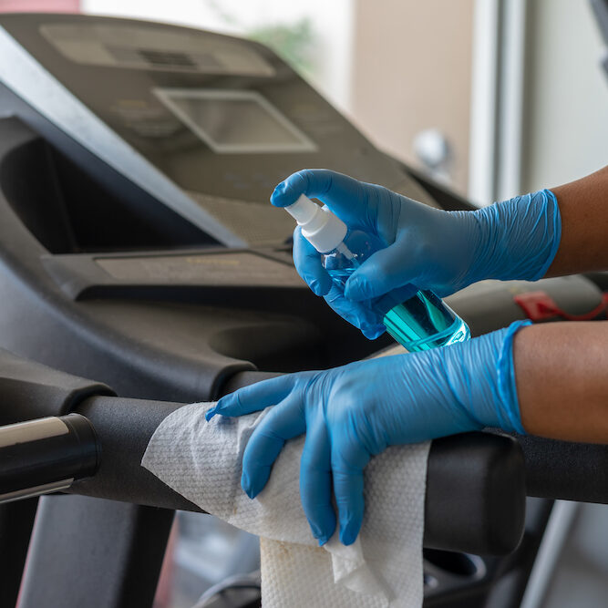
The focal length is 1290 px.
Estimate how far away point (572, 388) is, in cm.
76.3
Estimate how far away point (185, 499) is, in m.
0.824
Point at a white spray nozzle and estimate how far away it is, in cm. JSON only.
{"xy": [318, 224], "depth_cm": 85.2}
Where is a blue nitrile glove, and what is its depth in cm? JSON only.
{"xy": [374, 417], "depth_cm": 77.5}
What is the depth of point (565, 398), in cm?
76.4
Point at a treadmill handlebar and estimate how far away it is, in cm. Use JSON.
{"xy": [451, 479], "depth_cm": 74.3}
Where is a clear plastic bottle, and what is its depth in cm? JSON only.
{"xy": [351, 253], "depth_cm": 89.1}
